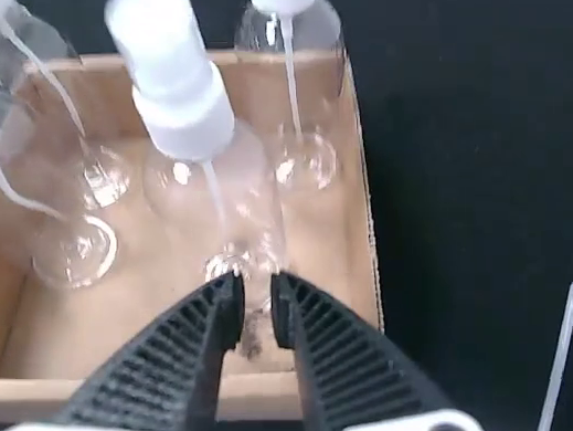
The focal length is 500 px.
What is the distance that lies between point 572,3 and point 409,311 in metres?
0.23

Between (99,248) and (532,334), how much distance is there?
19.6cm

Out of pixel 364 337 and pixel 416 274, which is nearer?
pixel 364 337

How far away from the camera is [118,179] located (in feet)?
0.85

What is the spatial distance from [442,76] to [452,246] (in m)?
0.11

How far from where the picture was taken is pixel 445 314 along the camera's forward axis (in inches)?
8.46

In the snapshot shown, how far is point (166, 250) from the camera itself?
239 millimetres

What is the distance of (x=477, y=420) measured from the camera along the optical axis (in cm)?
19.4

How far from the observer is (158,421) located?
8.3 cm

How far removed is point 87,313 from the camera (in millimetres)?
228

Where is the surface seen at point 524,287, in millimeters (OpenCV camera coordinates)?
(102, 31, 217)

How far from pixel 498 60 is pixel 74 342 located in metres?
0.26

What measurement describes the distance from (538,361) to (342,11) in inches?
8.95

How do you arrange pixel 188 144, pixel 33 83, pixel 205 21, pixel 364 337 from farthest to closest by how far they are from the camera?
pixel 205 21 > pixel 33 83 > pixel 188 144 > pixel 364 337

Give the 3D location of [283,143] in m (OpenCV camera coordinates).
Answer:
(-0.002, -0.036, 0.251)

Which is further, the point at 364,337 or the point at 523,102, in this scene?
the point at 523,102

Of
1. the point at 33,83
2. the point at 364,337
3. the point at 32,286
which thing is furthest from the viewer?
the point at 32,286

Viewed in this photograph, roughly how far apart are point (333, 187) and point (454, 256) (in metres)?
0.06

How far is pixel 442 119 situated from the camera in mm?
265

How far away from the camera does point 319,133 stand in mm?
247

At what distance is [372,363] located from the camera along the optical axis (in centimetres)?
9.6

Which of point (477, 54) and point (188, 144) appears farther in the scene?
point (477, 54)

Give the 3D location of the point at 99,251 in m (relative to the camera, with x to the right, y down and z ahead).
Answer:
(-0.089, 0.017, 0.241)
